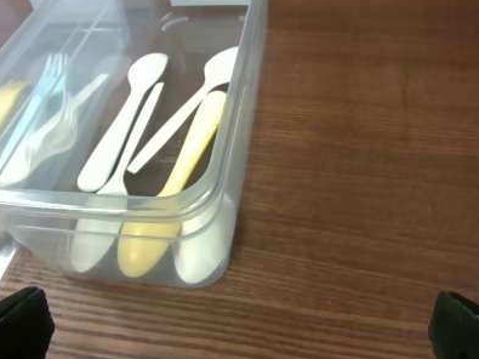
Aligning the TCP with the yellow spoon seen at 140,251 requires a shift to the left.
Aligning the TCP with the white spoon seen at 144,73 requires a shift to the left.
Aligning the TCP with the container seen at 180,6 requires a shift to the left.
